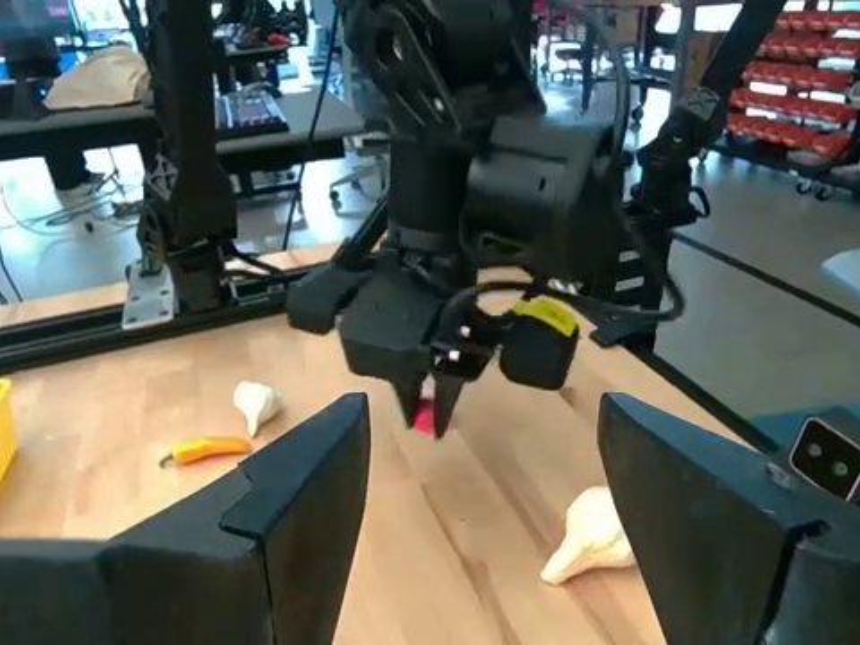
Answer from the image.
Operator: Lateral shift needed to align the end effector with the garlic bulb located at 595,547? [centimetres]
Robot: 8 cm to the right
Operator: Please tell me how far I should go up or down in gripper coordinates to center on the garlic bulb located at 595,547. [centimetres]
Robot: 17 cm down
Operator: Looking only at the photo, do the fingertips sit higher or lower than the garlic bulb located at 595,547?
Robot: higher
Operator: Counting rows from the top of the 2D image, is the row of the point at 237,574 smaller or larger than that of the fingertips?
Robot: larger
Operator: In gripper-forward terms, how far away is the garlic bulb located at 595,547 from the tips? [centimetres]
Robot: 16 cm
